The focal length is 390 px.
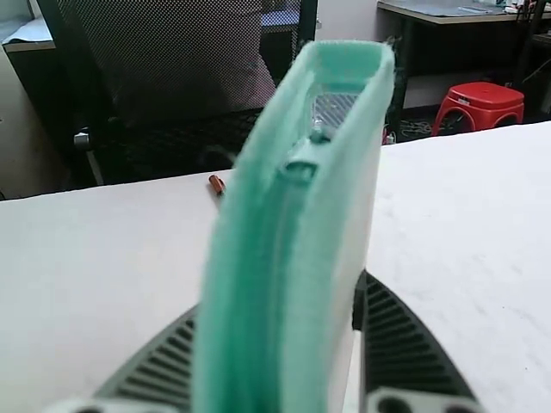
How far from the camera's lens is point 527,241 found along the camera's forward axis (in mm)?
373

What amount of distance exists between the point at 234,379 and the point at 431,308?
0.870 ft

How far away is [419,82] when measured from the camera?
2273mm

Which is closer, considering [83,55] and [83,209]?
[83,209]

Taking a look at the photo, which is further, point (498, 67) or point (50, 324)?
point (498, 67)

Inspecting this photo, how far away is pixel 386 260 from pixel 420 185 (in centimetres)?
14.7

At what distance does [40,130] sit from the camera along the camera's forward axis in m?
1.487

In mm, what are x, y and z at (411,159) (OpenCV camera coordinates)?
(178, -63, 516)

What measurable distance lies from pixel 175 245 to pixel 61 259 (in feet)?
0.358

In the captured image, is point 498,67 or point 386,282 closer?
point 386,282

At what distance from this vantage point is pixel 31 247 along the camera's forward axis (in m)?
0.399

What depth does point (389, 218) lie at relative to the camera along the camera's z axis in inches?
16.07

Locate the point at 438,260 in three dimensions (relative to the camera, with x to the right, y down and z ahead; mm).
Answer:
(147, 48, 354)

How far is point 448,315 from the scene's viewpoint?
0.302m

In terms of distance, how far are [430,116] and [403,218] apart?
2.174 metres

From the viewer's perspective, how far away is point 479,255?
1.178 ft

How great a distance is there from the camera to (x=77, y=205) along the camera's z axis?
1.507ft

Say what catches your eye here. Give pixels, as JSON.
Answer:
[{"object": "pouch", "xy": [301, 207]}]
